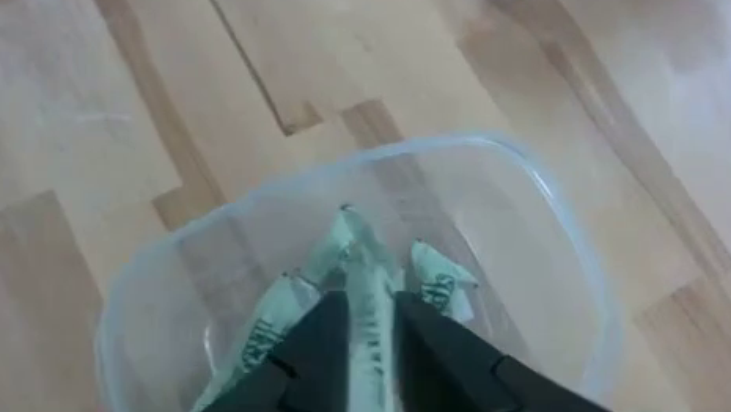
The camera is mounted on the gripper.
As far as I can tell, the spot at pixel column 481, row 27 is 9.3 inches from the camera.
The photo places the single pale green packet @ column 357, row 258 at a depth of 6.9 inches.
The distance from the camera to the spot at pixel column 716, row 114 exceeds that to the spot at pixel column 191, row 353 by 2.8 inches.
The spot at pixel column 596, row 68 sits 9.4 inches from the camera.
